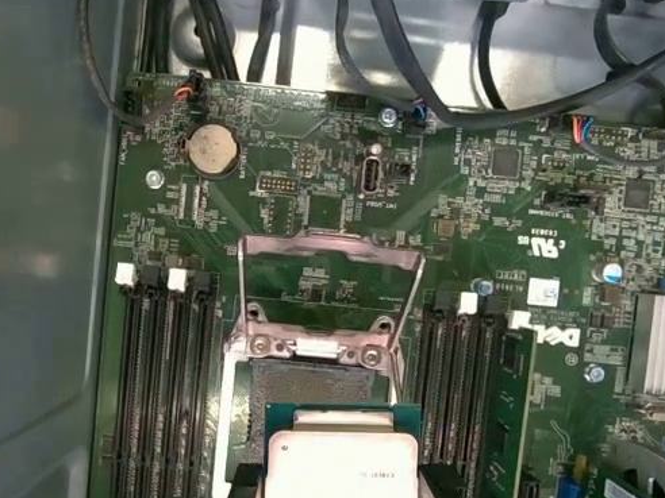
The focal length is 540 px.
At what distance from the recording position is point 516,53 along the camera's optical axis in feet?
0.816

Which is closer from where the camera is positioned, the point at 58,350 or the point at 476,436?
the point at 58,350

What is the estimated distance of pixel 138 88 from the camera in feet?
0.738

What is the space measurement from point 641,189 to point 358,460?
176mm

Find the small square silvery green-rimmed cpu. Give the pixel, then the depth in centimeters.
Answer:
(339, 481), 14.4 centimeters

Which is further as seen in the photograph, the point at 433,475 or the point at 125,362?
the point at 125,362

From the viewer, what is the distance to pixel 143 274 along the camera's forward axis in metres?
0.207

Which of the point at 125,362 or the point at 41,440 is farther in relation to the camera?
the point at 125,362

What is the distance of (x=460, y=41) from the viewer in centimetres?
24.7

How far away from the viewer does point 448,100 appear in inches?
9.69

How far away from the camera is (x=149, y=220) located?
0.737 ft

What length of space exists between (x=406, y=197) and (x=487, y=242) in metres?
0.040

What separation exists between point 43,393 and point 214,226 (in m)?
0.091

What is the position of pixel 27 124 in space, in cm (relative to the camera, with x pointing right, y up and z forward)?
(-9.0, 3.7, 15.5)

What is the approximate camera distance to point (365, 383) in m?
0.224

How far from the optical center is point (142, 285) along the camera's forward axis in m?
0.212

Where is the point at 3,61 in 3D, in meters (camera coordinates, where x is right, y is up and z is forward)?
(-0.087, 0.050, 0.140)

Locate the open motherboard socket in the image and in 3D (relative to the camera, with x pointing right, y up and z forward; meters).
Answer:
[302,385], at (-0.013, -0.058, 0.223)

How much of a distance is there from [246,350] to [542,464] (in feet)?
0.456
